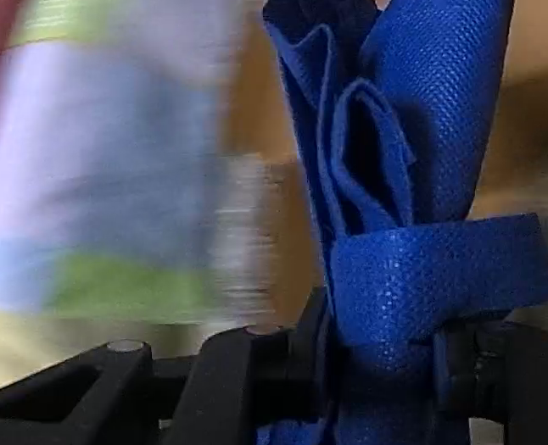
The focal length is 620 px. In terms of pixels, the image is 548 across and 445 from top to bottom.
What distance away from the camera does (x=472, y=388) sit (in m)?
0.09

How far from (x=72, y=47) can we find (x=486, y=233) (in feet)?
1.66

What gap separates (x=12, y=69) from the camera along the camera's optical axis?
0.52 m

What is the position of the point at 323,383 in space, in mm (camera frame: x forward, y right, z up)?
(94, 7, -25)

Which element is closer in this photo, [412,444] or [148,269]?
[412,444]

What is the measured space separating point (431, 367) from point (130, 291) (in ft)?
1.54

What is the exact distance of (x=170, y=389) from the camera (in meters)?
0.09

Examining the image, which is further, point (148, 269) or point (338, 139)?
point (148, 269)

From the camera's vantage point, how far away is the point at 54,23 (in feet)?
1.73

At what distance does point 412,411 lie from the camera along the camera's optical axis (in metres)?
0.10

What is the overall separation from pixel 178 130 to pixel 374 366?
1.702 ft

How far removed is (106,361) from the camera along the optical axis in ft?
0.29

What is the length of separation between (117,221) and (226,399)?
48.5cm

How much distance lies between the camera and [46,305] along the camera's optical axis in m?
0.49

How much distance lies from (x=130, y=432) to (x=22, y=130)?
0.48 m

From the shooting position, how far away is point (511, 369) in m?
0.08

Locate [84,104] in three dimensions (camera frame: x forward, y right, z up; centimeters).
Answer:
(53.5, -17.1, 10.0)

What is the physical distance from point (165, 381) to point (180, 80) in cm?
54.7

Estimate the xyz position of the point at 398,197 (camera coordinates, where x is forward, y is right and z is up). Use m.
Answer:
(0.114, 0.023, 0.004)

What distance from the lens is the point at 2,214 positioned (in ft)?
1.59
